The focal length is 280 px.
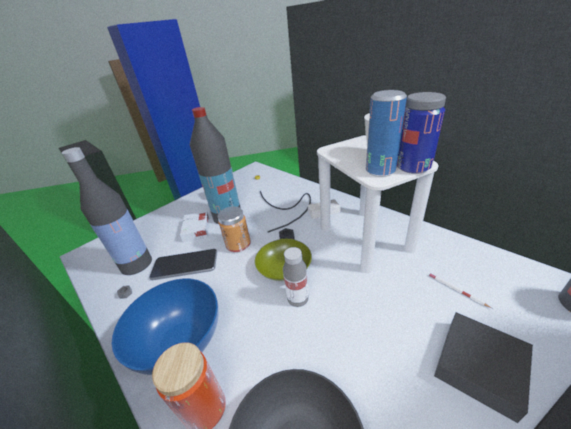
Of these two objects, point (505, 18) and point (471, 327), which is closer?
point (471, 327)

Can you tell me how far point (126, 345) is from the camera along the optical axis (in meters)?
0.464

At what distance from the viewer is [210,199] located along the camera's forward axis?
0.745 metres

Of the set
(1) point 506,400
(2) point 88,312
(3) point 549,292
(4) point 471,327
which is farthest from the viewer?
(2) point 88,312

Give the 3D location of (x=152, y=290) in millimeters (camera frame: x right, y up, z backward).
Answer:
(-253, -145, -523)

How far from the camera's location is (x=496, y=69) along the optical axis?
674 millimetres

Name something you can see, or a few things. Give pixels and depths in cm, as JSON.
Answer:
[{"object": "box", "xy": [195, 227], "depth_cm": 75.0}, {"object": "jar", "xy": [234, 229], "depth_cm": 64.1}, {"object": "nut", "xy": [287, 234], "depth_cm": 71.7}]

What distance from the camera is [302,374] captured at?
399 mm

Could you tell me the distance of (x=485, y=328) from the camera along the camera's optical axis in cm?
43.2

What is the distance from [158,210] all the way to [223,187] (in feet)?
0.993

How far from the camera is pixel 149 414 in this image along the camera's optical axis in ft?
1.357

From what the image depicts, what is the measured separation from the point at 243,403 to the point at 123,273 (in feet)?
1.490

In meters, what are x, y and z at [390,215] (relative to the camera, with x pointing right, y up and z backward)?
(0.286, -0.003, -0.748)

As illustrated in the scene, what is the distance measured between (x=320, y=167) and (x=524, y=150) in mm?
548

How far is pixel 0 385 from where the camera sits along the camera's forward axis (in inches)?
10.72

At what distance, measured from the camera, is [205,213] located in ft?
2.624

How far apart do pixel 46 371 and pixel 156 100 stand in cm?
153.7
